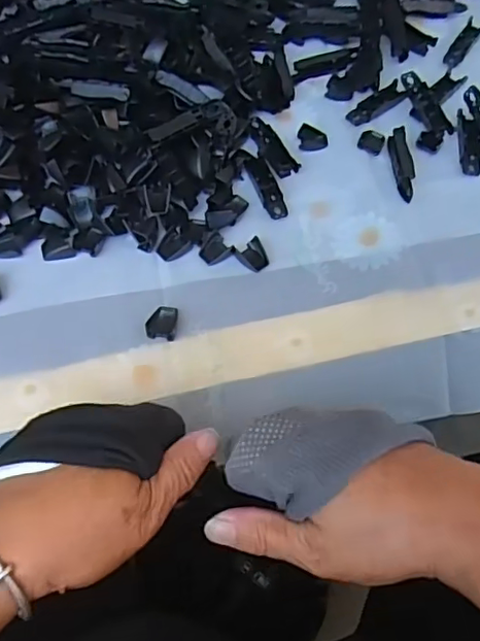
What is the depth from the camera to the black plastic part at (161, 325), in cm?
38.8
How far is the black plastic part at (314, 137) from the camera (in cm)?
46.9
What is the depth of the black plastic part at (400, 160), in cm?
44.7
